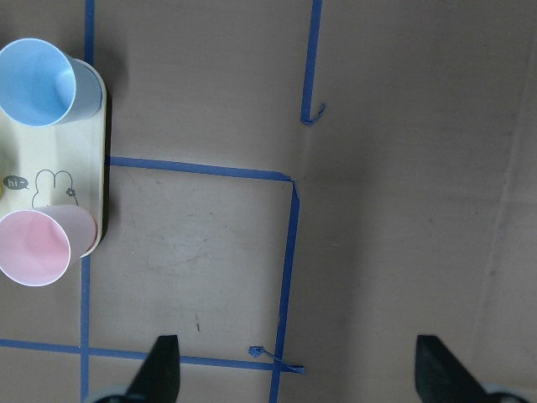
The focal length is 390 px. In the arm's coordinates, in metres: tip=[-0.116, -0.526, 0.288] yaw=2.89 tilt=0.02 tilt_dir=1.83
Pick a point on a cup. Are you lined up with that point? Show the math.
Cup: at (44, 239)
Spot straight below the gripper: (280, 219)
Offset right in the picture ~ -0.265 m
Offset up in the picture ~ -0.013 m
Picture right, in the arm's axes = (cos(yaw), sin(yaw)) = (cos(2.89), sin(2.89)) = (-0.969, 0.249)
Picture up, in the arm's axes = (-sin(yaw), cos(yaw)) = (-0.249, -0.969)
Move = offset right * picture right + offset up * picture up = -0.265 * (-0.969, 0.249) + (-0.013) * (-0.249, -0.969) = (0.260, -0.053) m
Goal = tip + move = (-0.116, -0.526) + (0.260, -0.053) = (0.144, -0.579) m
Length of the move = sqrt(0.260**2 + (-0.053)**2) = 0.265 m
Lined up (within 0.02 m)? 0.265 >= 0.02, so no
